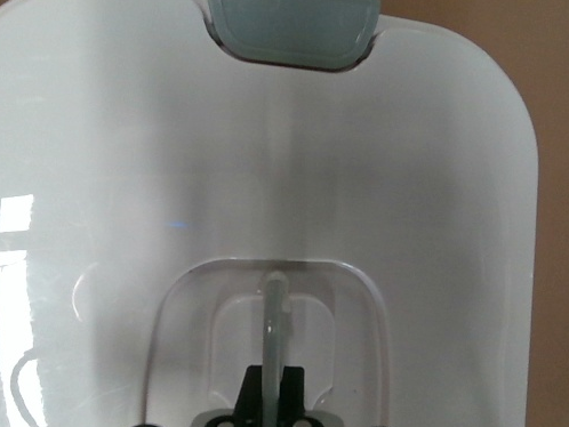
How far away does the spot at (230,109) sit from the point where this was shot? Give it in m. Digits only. 0.19
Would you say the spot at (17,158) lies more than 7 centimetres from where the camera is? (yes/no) yes
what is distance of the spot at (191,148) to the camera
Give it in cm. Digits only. 19
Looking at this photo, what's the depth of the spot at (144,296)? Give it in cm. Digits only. 19
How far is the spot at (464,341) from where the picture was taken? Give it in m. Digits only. 0.21
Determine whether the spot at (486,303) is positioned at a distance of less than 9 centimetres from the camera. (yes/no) no
